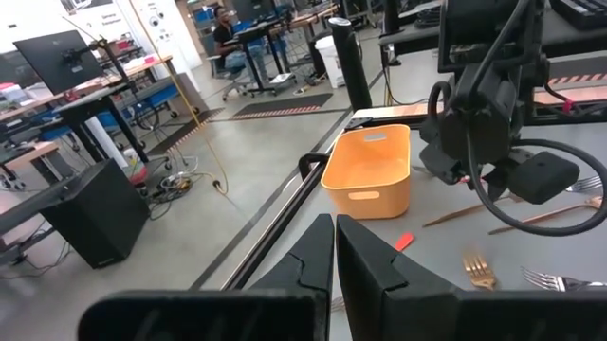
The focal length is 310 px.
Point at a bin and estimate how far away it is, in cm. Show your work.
Position in the image: (365, 176)
Opposite edges: (325, 171), (409, 171)
Size in the image = 409 − 325 = 84 px
Physical size ≈ 16.6 cm
Depth = focal length × physical size / size in the image = 310 × 16.6 / 84 = 61.3 cm
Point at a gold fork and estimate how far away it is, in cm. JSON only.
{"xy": [479, 273], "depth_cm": 37.1}
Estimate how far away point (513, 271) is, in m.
0.36
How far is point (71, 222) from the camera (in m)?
1.97
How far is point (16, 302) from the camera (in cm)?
210.3
